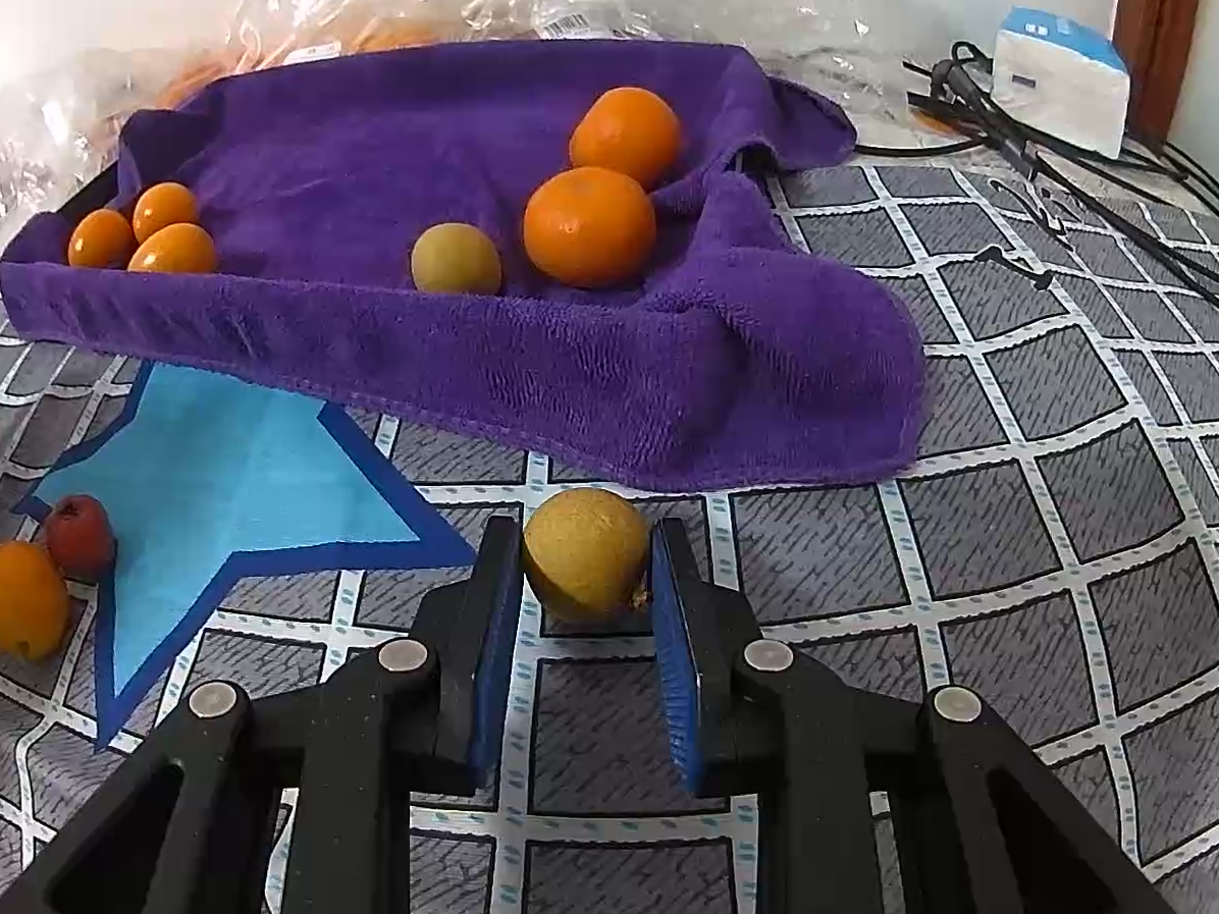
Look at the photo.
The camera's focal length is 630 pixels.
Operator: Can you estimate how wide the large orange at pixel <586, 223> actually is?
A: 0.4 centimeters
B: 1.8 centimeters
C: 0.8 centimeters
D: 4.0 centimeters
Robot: D
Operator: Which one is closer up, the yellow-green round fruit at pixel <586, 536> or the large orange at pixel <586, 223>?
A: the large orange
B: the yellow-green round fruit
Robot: B
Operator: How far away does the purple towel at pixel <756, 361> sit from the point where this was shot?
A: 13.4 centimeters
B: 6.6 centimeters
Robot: A
